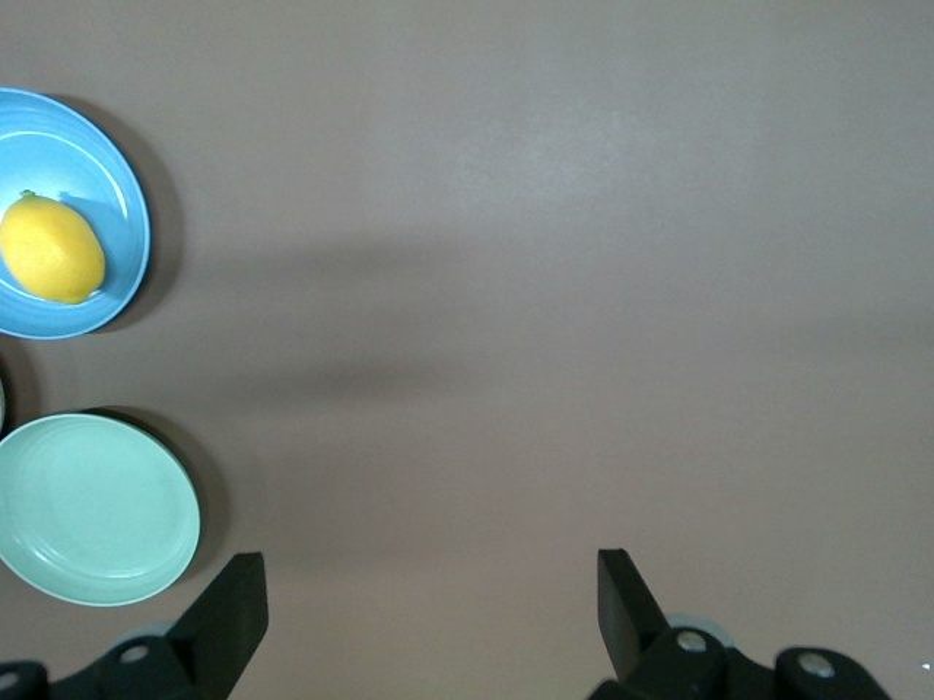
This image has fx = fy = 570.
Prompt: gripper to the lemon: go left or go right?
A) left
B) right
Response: A

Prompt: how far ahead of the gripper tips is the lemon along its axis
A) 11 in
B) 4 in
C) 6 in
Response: A

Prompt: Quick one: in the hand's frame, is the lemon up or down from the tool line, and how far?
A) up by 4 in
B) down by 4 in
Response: A

